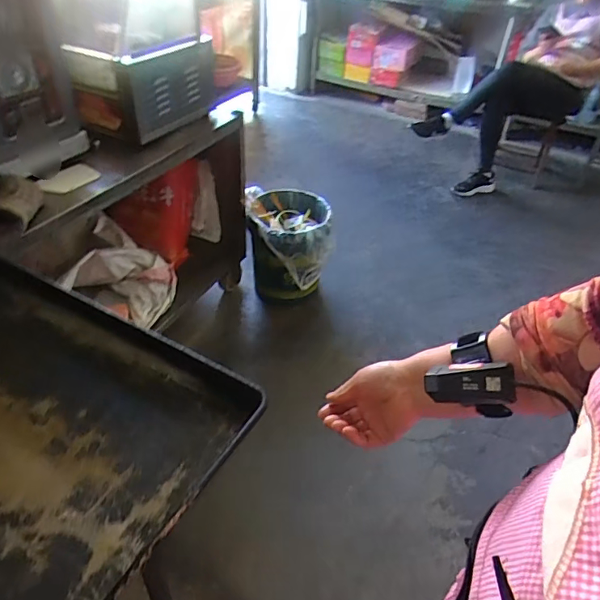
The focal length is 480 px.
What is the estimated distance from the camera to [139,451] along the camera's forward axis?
1.877 ft

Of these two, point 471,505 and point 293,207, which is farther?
point 293,207

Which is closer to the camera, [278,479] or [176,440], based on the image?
[176,440]

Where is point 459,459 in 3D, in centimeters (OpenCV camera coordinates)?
(47.8, 47.8, 144.9)

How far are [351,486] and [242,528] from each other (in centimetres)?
33.5

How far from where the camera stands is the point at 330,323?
188.2cm

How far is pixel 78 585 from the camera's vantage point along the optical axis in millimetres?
461

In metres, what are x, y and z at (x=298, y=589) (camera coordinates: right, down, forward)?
(-0.003, 0.680, 1.138)

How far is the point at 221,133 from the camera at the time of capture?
1.52 metres

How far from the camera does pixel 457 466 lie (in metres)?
1.45

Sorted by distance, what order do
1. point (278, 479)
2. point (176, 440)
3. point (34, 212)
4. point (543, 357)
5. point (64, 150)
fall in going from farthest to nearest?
point (278, 479)
point (64, 150)
point (34, 212)
point (176, 440)
point (543, 357)

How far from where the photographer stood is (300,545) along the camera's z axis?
4.014 ft

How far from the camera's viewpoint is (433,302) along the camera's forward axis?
2.10m

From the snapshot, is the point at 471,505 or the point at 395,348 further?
the point at 395,348

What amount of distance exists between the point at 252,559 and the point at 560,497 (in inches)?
43.40

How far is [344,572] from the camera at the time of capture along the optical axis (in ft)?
3.88

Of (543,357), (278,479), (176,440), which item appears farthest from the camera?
(278,479)

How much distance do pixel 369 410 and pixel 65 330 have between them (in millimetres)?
472

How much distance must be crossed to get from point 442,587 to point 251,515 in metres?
0.49

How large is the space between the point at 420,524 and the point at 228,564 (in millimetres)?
508

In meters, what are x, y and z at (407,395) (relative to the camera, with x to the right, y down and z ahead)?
(0.111, 0.098, 0.500)

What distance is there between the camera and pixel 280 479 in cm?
137.0

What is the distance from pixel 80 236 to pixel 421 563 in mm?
1346
